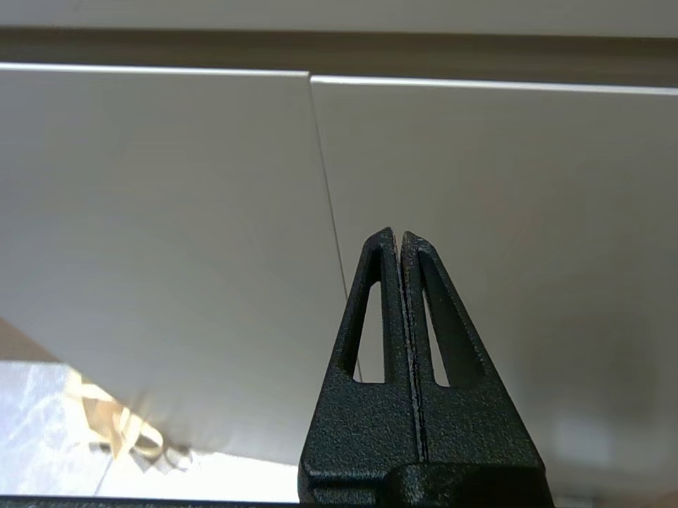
I'm wondering how far point x=597, y=243 is from point x=150, y=266. [cm] Roughly is fine.
40
what depth is point x=78, y=305 at
[cm] Roughly is fine.
58
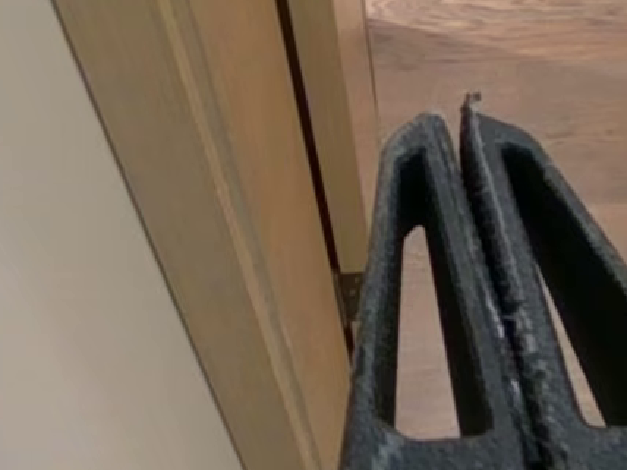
I'm wondering how far point x=560, y=27 is from point x=101, y=101. [cm] Roughly is fine.
130
what depth is point x=101, y=101 at
[cm] Roughly is fine.
39
